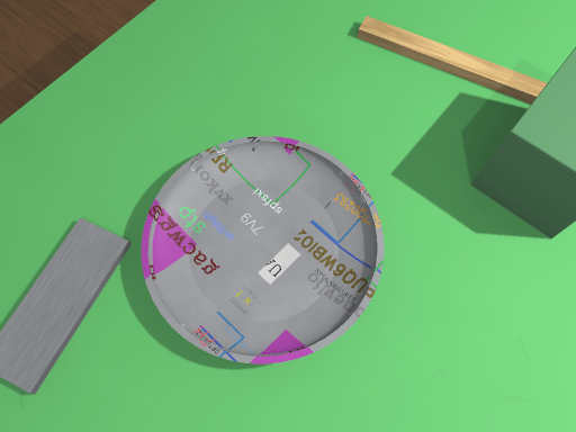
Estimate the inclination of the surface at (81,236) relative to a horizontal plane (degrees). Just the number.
0
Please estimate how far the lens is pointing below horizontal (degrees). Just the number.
66
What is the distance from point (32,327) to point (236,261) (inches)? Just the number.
5
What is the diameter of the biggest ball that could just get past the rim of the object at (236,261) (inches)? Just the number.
5
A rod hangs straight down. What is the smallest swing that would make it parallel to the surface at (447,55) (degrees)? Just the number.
89
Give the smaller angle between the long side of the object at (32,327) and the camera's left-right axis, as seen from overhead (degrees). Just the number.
64
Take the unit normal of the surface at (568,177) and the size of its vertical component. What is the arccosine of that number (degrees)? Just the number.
90
